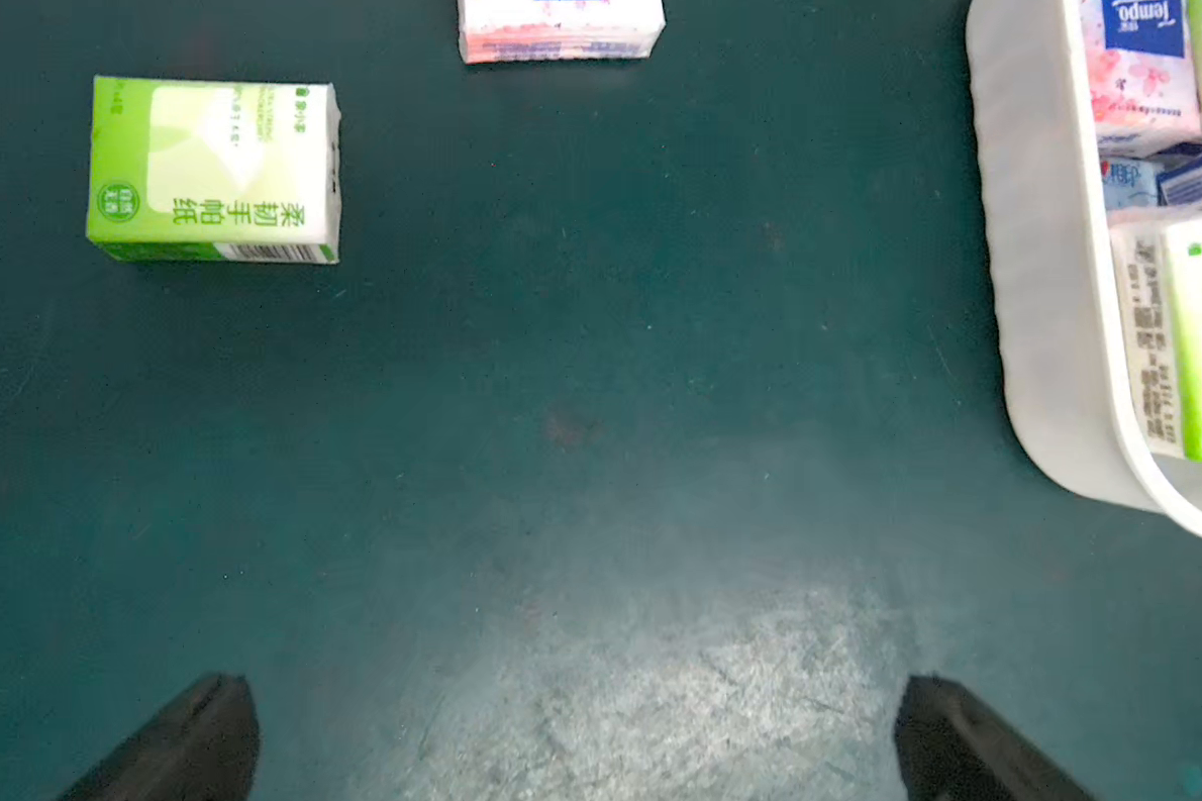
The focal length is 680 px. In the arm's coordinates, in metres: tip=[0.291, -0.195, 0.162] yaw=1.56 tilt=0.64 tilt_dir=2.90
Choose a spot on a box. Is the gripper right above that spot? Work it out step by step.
Box: at (1015, 272)
Spot straight below the gripper: (510, 561)
Error right in the picture ≈ 0.196 m
Error up in the picture ≈ 0.100 m
Picture right, in the arm's axes = (cos(yaw), sin(yaw)) = (cos(1.56), sin(1.56)) = (0.011, 1.000)
Picture up, in the arm's axes = (-sin(yaw), cos(yaw)) = (-1.000, 0.011)
Move = error right · picture right + error up · picture up = 0.196 · (0.011, 1.000) + 0.100 · (-1.000, 0.011) = (-0.098, 0.197) m
Target = tip + move = (0.291, -0.195) + (-0.098, 0.197) = (0.193, 0.002) m
Length of the move = √((-0.098)² + 0.197²) = 0.220 m
Lined up (within 0.02 m)? 0.220 ≥ 0.02, so no
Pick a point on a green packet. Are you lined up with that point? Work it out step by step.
Green packet: at (212, 169)
Spot straight below the gripper: (510, 561)
Error right in the picture ≈ -0.097 m
Error up in the picture ≈ 0.119 m
Picture right, in the arm's axes = (cos(yaw), sin(yaw)) = (cos(1.56), sin(1.56)) = (0.011, 1.000)
Picture up, in the arm's axes = (-sin(yaw), cos(yaw)) = (-1.000, 0.011)
Move = error right · picture right + error up · picture up = -0.097 · (0.011, 1.000) + 0.119 · (-1.000, 0.011) = (-0.120, -0.096) m
Target = tip + move = (0.291, -0.195) + (-0.120, -0.096) = (0.171, -0.291) m
Length of the move = √((-0.120)² + (-0.096)²) = 0.154 m
Lined up (within 0.02 m)? 0.154 ≥ 0.02, so no
